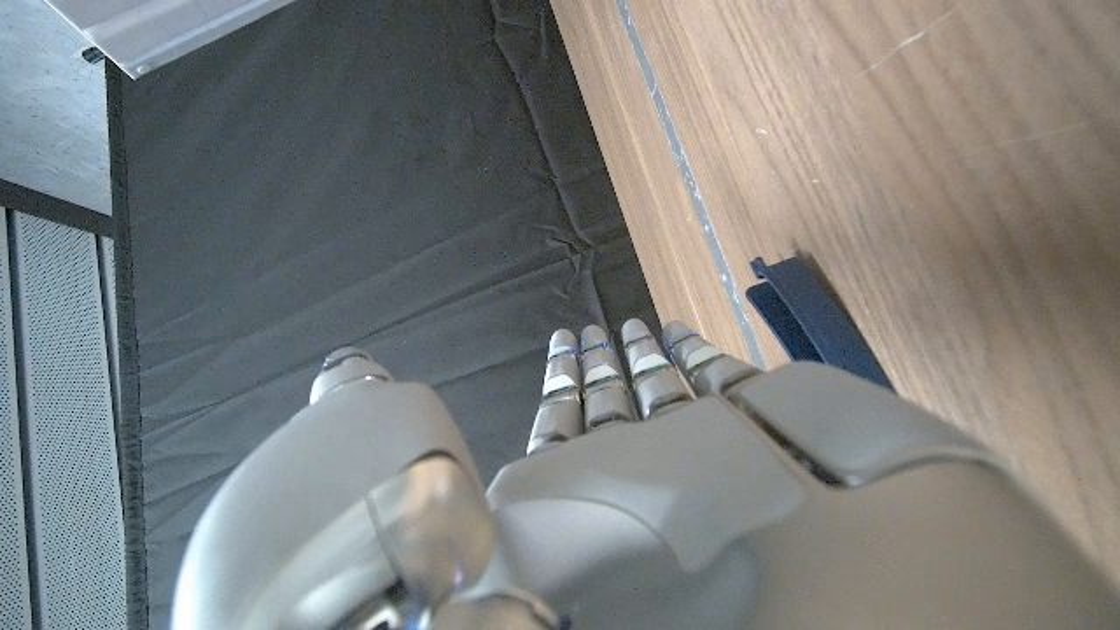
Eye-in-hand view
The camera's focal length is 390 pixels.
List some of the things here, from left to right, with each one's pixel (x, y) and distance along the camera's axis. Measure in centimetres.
- black fabric curtain: [424, 188]; 62.2 cm
- dark blue plastic part: [802, 312]; 17.6 cm

